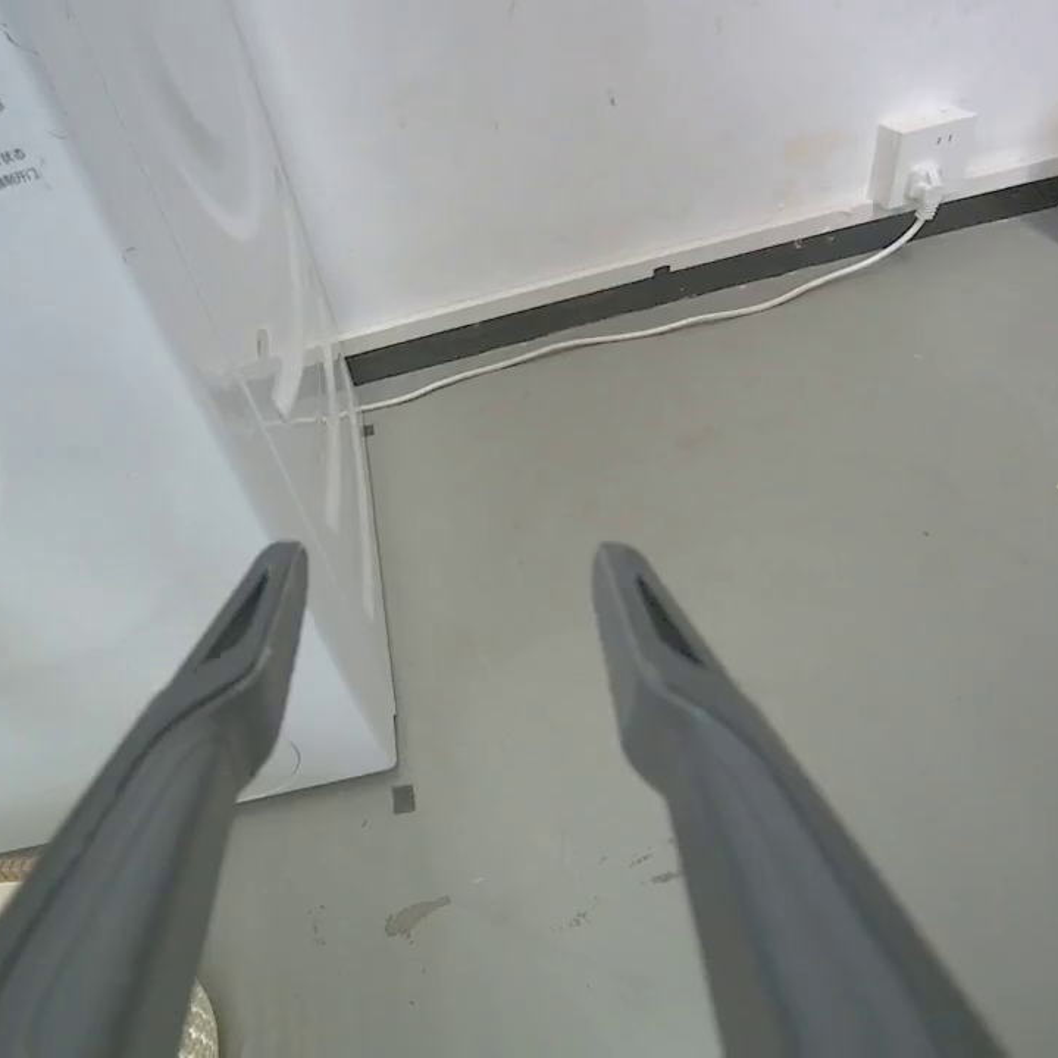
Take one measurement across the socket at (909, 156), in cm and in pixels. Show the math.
Physical span: about 10.7 cm
Edge pixels: (876, 151), (968, 165)
Span in pixels = sqrt((968 - 876)^2 + (165 - 151)^2) = 93 px
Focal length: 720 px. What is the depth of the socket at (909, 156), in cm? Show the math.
Depth = focal length * physical span / span in pixels = 720 * 10.7 / 93 = 82.8 cm
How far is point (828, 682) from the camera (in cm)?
52.2
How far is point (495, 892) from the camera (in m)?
0.47
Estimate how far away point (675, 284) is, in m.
0.86
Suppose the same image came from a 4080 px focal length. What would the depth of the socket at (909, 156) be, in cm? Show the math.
Depth = focal length * physical span / span in pixels = 4080 * 10.7 / 93 = 469.4 cm
